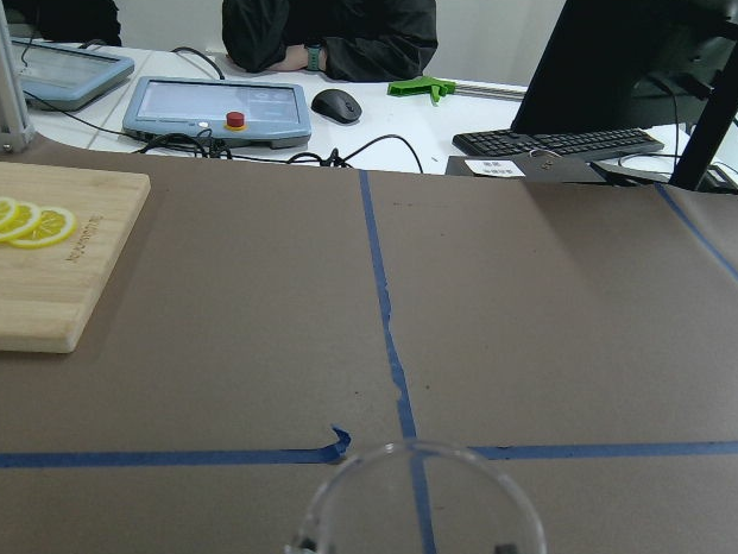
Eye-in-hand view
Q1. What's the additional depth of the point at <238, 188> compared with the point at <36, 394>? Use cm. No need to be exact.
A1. My estimate is 24 centimeters.

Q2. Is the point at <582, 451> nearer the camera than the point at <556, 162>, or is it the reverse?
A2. The point at <582, 451> is in front.

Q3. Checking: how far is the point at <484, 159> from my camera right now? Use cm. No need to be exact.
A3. Roughly 83 centimeters from the viewpoint.

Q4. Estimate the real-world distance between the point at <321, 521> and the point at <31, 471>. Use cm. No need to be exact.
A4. Close to 17 centimeters.

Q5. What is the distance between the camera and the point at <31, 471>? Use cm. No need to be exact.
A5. Approximately 32 centimeters.

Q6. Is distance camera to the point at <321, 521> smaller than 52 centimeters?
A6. yes

